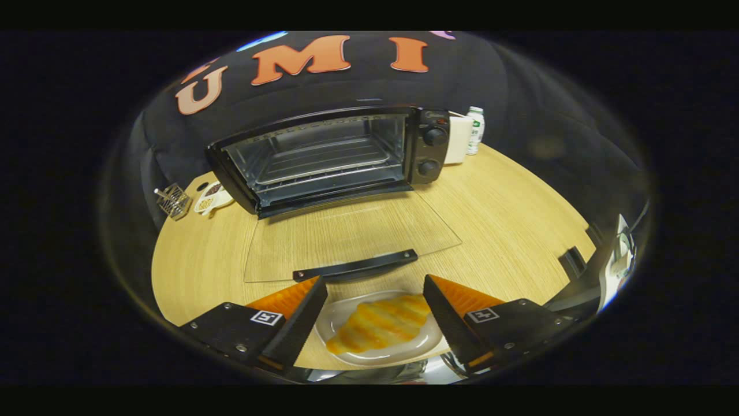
Query: Please identify which of the oven door at x=346, y=237 and the little white dish at x=213, y=197 is nearest the camera.
Result: the oven door
Query: From where this photo was taken, how far away is the table at x=519, y=219, in inches?
Result: 11.9 inches
Query: If I'm looking through this camera, how far away is the spot at x=444, y=181, in inches?
Result: 15.3 inches
Query: Which is nearest the camera out of the spot at x=264, y=245 and the spot at x=350, y=327?
Result: the spot at x=350, y=327
